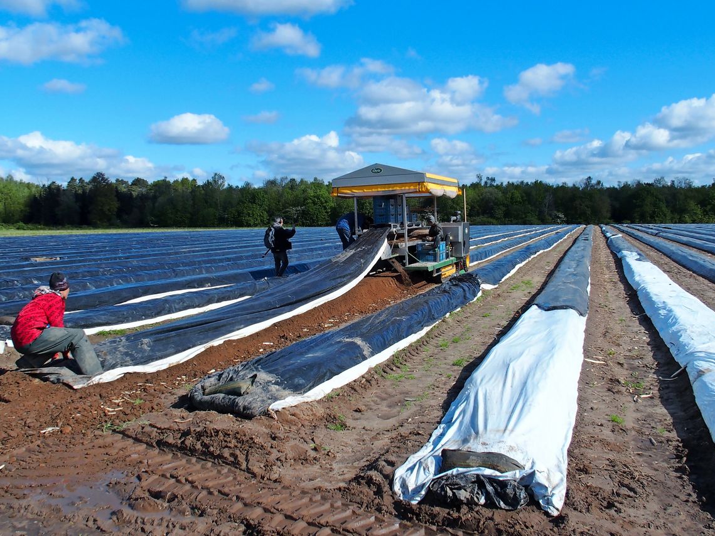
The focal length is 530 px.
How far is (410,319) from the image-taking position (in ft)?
25.7

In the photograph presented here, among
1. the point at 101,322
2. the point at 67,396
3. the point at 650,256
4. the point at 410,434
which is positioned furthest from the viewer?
the point at 650,256

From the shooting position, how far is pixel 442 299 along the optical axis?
9.31 meters

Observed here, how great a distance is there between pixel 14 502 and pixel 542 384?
4198 millimetres

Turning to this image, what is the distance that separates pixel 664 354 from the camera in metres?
6.92

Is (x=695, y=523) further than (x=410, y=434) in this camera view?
No

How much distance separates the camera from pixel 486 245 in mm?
26252

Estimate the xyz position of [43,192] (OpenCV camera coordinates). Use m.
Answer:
(-42.30, -10.09, 71.35)

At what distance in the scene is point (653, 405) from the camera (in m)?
5.26

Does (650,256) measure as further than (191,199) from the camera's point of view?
No

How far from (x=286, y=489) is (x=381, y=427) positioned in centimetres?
139

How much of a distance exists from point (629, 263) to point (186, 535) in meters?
15.8

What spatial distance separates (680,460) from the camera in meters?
4.09

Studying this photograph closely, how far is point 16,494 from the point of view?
12.0 feet

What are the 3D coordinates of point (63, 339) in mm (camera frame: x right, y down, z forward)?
(-3157, 765, 5703)

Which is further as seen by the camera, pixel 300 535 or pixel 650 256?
pixel 650 256

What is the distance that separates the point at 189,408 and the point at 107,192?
72562 mm

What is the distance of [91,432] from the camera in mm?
4686

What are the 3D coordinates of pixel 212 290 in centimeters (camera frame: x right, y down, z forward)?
(-292, 46, 1074)

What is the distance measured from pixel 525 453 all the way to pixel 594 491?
487mm

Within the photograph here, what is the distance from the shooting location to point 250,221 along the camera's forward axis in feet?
205

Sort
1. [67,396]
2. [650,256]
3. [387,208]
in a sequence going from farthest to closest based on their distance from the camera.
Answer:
[650,256], [387,208], [67,396]

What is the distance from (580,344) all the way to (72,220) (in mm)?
74015
